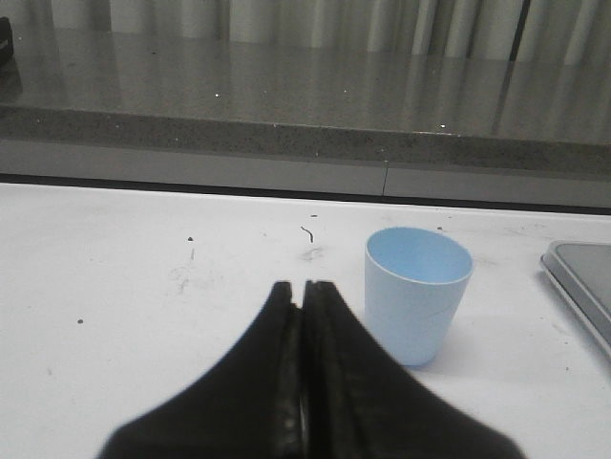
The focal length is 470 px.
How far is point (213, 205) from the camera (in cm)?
55.6
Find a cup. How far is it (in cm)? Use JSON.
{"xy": [418, 270], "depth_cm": 37.2}
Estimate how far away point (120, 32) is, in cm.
104.9
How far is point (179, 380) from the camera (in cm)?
32.0
